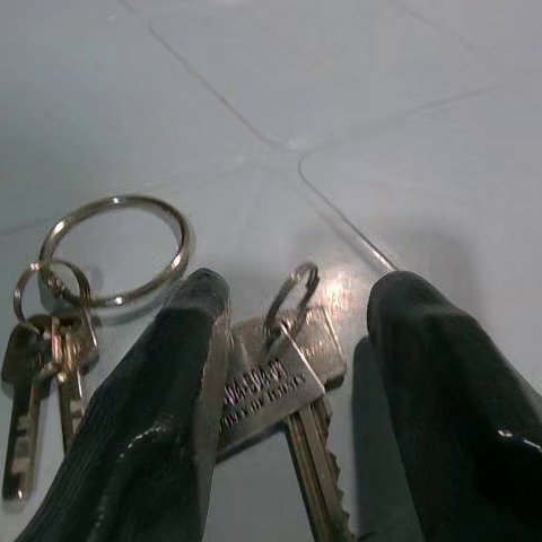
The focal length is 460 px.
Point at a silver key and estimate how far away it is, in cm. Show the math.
Position in the image: (28, 355)
Endpoints: (7, 500), (33, 316)
Apparent size = √((33 − 7)² + (500 − 316)²) = 186 px
Real size ≈ 3.9 cm
Distance from the camera = focal length × real size / apparent size = 460 × 3.9 / 186 = 9.6 cm
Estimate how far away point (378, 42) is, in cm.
18.7
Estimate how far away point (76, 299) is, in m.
0.114
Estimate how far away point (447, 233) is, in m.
0.126
